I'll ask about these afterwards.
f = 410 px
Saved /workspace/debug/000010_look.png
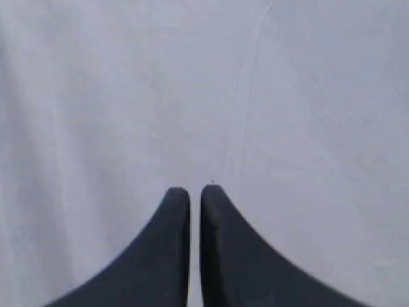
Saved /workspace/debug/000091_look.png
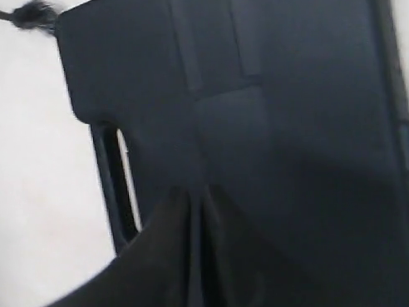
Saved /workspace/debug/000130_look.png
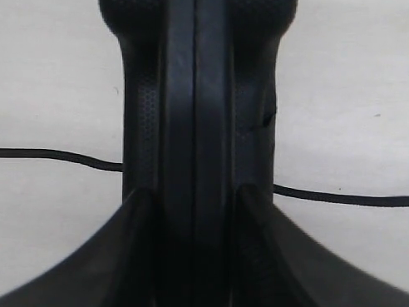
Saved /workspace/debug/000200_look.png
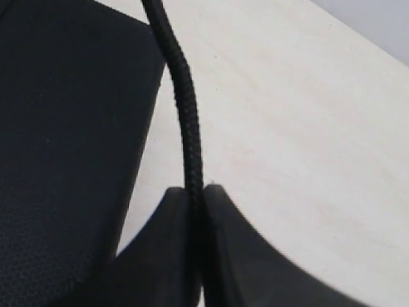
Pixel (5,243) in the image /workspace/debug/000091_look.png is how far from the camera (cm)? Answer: 44.3
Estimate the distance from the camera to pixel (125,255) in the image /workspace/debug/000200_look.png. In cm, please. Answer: 7.9
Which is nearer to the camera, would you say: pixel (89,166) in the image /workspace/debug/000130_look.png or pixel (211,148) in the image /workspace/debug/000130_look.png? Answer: pixel (211,148) in the image /workspace/debug/000130_look.png
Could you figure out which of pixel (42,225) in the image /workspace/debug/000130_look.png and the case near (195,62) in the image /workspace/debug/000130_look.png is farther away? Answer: pixel (42,225) in the image /workspace/debug/000130_look.png
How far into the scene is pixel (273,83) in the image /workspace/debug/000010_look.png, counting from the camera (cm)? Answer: 39.7
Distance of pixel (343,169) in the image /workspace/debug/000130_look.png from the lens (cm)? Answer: 32.8
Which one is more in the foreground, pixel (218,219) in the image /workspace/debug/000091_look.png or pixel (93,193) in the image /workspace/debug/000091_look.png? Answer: pixel (218,219) in the image /workspace/debug/000091_look.png
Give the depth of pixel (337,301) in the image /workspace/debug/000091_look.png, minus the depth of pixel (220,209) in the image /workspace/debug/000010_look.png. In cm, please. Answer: -3.7
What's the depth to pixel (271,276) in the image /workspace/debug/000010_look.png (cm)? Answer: 7.1
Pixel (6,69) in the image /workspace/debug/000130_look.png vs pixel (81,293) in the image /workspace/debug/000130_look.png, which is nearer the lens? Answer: pixel (81,293) in the image /workspace/debug/000130_look.png
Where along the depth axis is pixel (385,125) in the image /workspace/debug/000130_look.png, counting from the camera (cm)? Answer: 32.6
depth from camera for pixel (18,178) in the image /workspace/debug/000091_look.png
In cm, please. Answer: 42.5
